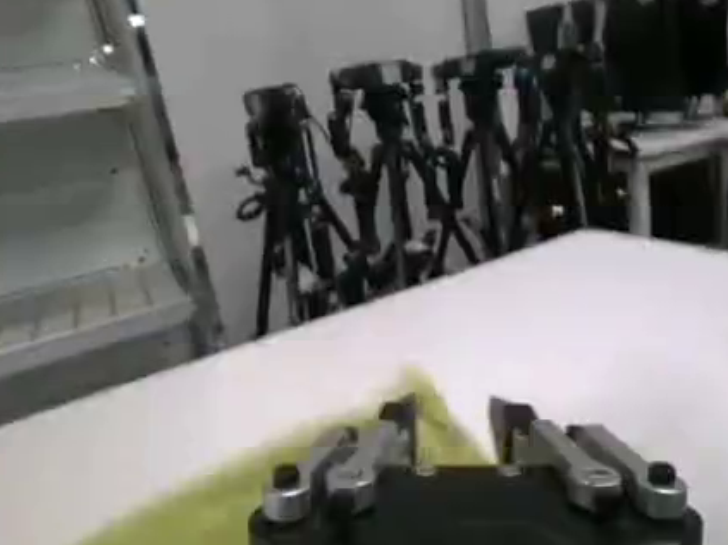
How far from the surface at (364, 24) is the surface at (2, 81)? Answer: roughly 3.0 feet
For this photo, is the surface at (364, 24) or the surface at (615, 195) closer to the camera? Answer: That would be the surface at (615, 195).
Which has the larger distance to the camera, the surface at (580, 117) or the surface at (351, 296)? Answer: I think the surface at (580, 117).
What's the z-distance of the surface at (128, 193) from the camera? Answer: Close to 4.2 feet.
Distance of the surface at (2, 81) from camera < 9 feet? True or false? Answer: true
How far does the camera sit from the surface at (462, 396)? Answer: I'd estimate 1.4 feet.
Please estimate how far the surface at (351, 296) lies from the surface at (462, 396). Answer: I get 2.5 feet.
